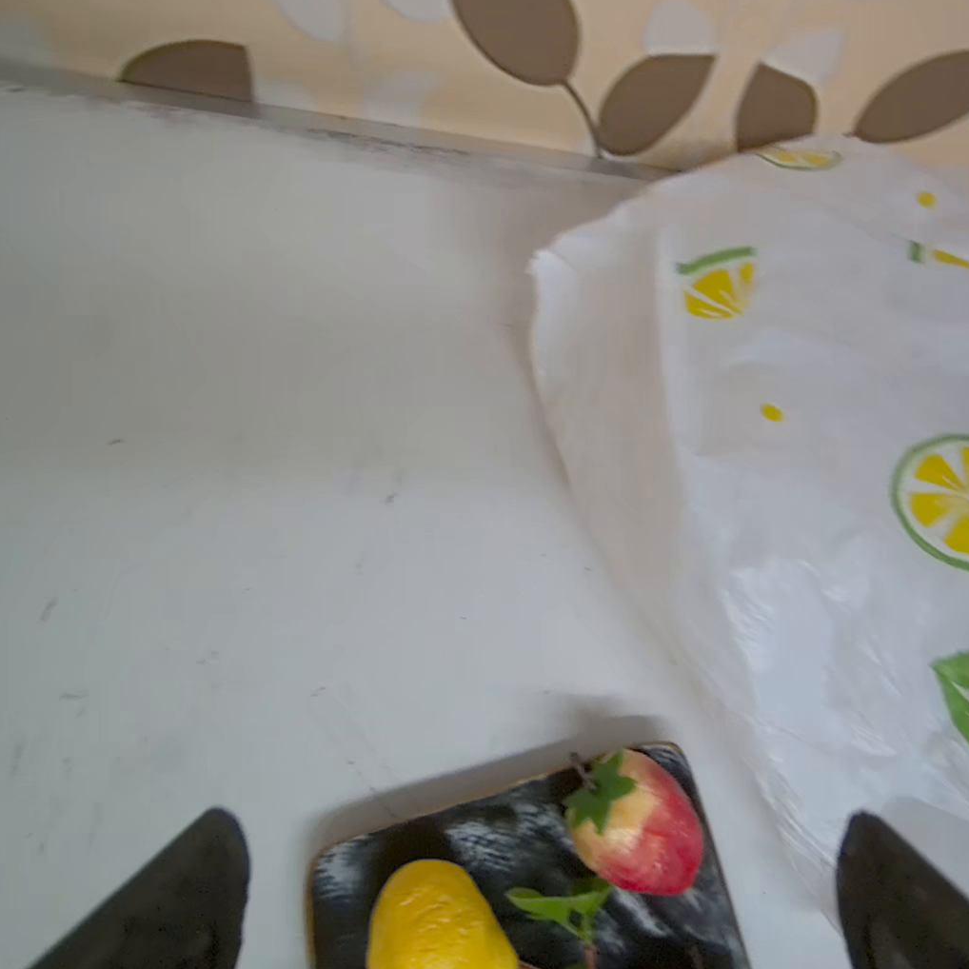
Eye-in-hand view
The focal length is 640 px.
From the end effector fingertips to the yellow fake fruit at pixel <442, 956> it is 21.3cm.
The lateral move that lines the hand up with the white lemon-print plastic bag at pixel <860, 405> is 16.2cm right.
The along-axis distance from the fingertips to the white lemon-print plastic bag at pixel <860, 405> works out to 24.1cm.
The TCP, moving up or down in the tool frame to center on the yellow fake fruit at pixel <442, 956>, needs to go 18.8cm down.
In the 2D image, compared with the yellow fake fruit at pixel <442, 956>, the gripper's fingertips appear higher.
